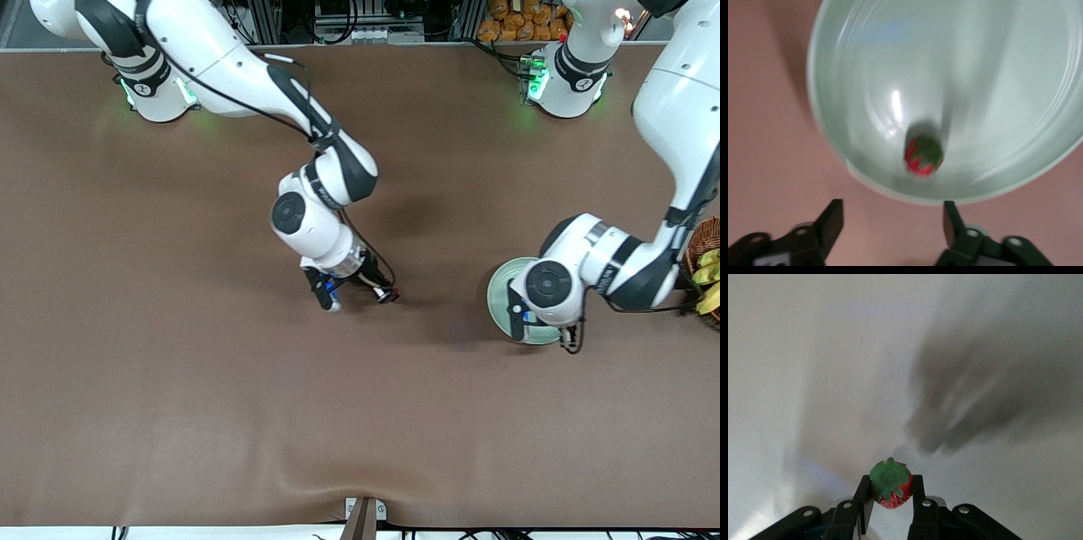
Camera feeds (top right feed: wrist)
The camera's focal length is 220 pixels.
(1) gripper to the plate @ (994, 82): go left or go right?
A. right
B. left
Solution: A
